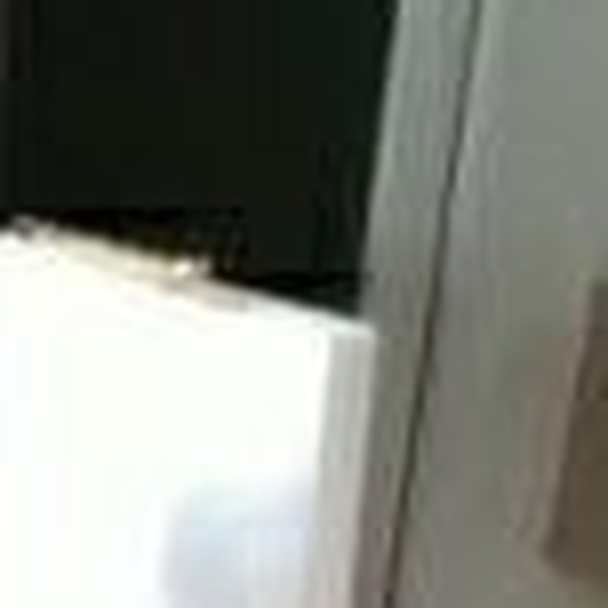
Estimate the true distance between pixel (380, 516) and pixel (244, 364).
Answer: About 6.3 centimetres.
Estimate how far pixel (108, 476) lies from pixel (300, 556) in the physical scene.
Answer: About 1.6 centimetres.
Pixel (300, 556) is less than 3 centimetres from camera, true? (yes/no)
Answer: No.
Does the camera see pixel (380, 516) from a shorter distance than pixel (108, 476)? (yes/no)
Answer: No.
So how far away from us is pixel (244, 364) in this picture?
Answer: About 6.9 centimetres.
Which of pixel (52, 220) and pixel (556, 476) is at the greater distance from the camera?
Answer: Pixel (556, 476).
What's the z-distance of pixel (460, 116) from the camera?
Answer: About 12.0 centimetres.
